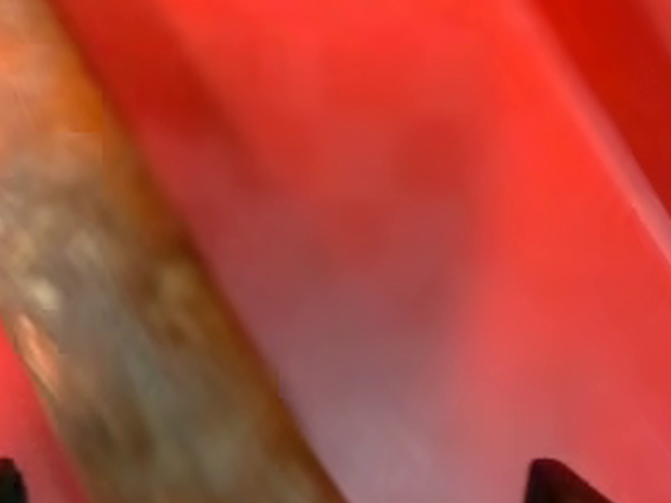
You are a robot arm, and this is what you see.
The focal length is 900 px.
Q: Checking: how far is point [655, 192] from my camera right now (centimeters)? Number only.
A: 15.6
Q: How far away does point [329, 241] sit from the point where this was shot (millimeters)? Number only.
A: 136
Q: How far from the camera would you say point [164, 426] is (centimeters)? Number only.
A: 10.5
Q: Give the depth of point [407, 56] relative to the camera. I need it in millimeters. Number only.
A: 130
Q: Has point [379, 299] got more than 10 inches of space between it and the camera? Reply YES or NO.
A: NO.
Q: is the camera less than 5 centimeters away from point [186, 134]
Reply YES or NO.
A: NO.
